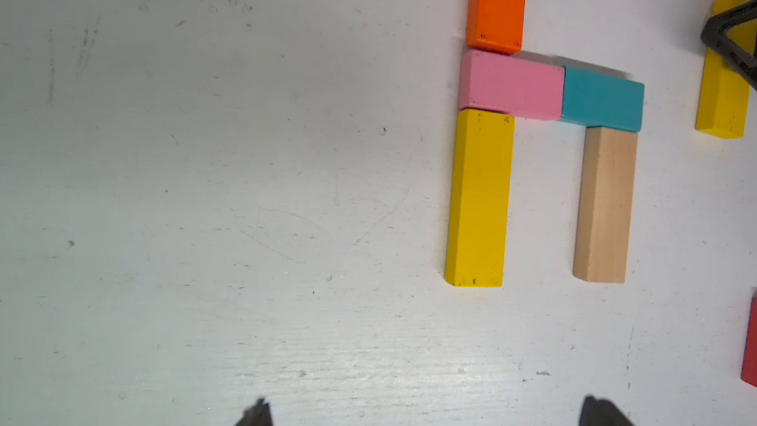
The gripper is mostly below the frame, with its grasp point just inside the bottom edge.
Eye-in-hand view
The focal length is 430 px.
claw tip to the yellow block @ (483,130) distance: 6in.
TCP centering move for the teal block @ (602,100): 4in right / 0in up.
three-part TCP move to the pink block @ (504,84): 1in right / 1in up / 7in forward.
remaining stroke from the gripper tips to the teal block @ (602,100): 7in.
